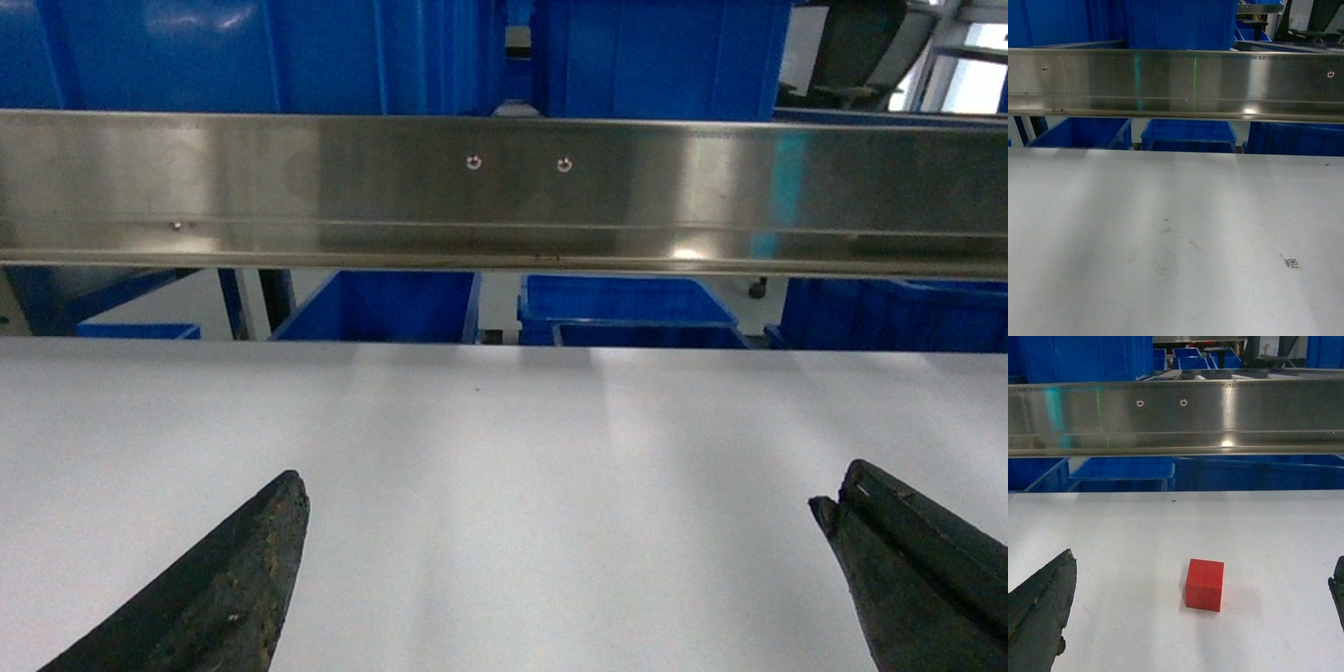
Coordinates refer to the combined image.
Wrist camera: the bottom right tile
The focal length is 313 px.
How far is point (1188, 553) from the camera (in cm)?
39.0
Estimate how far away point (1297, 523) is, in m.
0.44
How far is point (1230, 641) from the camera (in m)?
0.29
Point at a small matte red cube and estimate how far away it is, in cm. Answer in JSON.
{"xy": [1204, 584], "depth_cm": 30.1}
